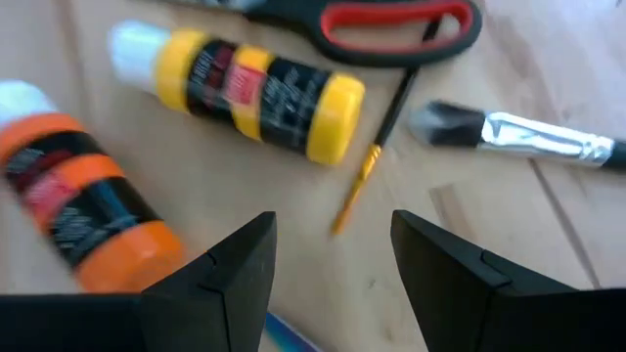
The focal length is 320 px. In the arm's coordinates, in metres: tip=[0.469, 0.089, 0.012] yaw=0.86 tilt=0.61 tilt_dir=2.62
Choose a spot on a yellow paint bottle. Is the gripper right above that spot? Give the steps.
Yellow paint bottle: at (290, 103)
Where the gripper would land: (345, 232)
Gap right in the picture ≈ -0.017 m
Gap up in the picture ≈ 0.042 m
Picture right, in the arm's axes = (cos(yaw), sin(yaw)) = (cos(0.86), sin(0.86)) = (0.652, 0.758)
Picture up, in the arm's axes = (-sin(yaw), cos(yaw)) = (-0.758, 0.652)
Move = gap right × picture right + gap up × picture up = -0.017 × (0.652, 0.758) + 0.042 × (-0.758, 0.652) = (-0.043, 0.014) m
New position = tip + move = (0.469, 0.089) + (-0.043, 0.014) = (0.426, 0.103) m
Distance to move = √((-0.043)² + 0.014²) = 0.045 m
Lined up (within 0.02 m)? 0.045 ≥ 0.02, so no
